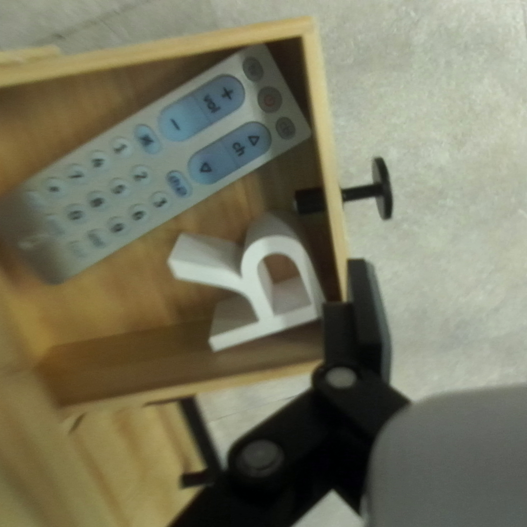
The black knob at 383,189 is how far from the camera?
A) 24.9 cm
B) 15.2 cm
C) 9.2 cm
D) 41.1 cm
A) 24.9 cm
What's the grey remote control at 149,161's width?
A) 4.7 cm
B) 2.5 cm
A) 4.7 cm
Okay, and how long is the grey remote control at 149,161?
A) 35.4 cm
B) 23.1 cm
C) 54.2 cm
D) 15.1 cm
D) 15.1 cm
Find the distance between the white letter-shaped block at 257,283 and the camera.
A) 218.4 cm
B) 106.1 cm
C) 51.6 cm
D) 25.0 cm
D) 25.0 cm
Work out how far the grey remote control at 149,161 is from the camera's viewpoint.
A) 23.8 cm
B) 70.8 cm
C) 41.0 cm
A) 23.8 cm
